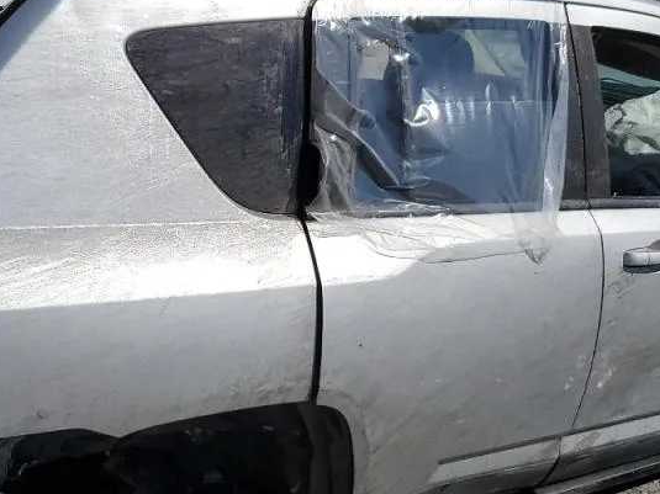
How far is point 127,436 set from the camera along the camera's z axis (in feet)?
9.01

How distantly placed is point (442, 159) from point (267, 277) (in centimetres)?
70

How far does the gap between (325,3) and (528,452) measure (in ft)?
4.66

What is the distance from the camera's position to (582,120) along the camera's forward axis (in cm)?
359

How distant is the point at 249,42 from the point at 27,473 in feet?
3.75

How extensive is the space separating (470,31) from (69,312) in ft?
4.62

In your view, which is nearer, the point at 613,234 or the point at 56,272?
the point at 56,272

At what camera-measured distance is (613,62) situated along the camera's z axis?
3.76 meters

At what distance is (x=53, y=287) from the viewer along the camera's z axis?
256 centimetres

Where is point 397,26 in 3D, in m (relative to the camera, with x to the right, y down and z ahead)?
(0.17, -0.56, 3.24)

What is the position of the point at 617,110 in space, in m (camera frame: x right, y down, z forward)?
(0.86, -0.41, 3.82)

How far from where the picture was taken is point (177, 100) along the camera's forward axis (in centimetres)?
284

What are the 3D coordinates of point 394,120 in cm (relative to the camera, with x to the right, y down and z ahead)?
(16, -32, 323)

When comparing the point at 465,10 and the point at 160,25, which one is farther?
the point at 465,10

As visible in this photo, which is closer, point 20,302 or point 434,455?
point 20,302

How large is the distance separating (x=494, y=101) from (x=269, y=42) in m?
0.72

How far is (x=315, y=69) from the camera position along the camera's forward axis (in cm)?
306

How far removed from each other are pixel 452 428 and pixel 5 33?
4.97 feet

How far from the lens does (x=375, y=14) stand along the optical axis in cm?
319

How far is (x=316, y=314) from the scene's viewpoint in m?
2.91

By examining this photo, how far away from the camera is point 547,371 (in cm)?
347
